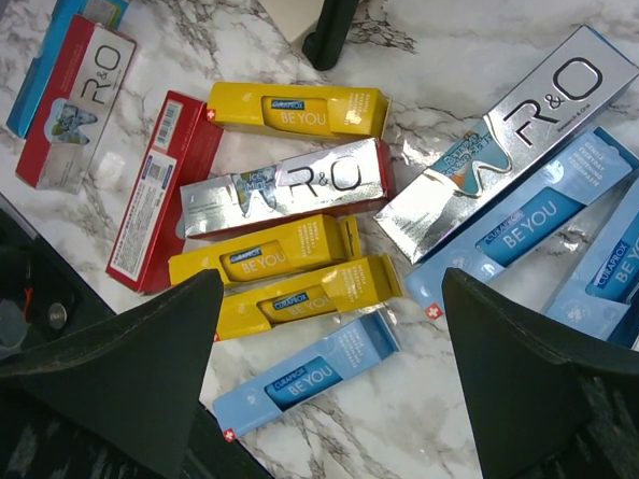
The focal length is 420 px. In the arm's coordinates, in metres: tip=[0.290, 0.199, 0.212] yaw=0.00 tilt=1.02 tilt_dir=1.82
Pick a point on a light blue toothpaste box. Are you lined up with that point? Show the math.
Light blue toothpaste box: at (592, 301)
Where the gripper would land if it went straight down: (423, 272)
Gap right in the image ≈ 0.105 m
Gap up in the image ≈ -0.019 m
Image right, in the arm's axes = (cos(yaw), sin(yaw)) = (cos(0.00), sin(0.00)) = (1.000, 0.000)
Image up, in the arm's axes = (-sin(yaw), cos(yaw)) = (0.000, 1.000)
Move = gap right · image right + gap up · image up = 0.105 · (1.000, 0.000) + (-0.019) · (0.000, 1.000) = (0.105, -0.019) m
Goal = tip + move = (0.290, 0.199) + (0.105, -0.019) = (0.395, 0.180) m
Distance to move = √(0.105² + (-0.019)²) = 0.107 m
Lined up (within 0.02 m)? 0.107 ≥ 0.02, so no
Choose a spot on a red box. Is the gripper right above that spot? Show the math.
Red box: at (183, 148)
Where the gripper would land if it went straight down: (423, 272)
Gap right in the image ≈ -0.212 m
Gap up in the image ≈ 0.112 m
Image right, in the arm's axes = (cos(yaw), sin(yaw)) = (cos(0.00), sin(0.00)) = (1.000, 0.000)
Image up, in the arm's axes = (-sin(yaw), cos(yaw)) = (0.000, 1.000)
Move = gap right · image right + gap up · image up = -0.212 · (1.000, 0.000) + 0.112 · (0.000, 1.000) = (-0.212, 0.112) m
Goal = tip + move = (0.290, 0.199) + (-0.212, 0.112) = (0.078, 0.311) m
Distance to move = √((-0.212)² + 0.112²) = 0.240 m
Lined up (within 0.02 m)? 0.240 ≥ 0.02, so no
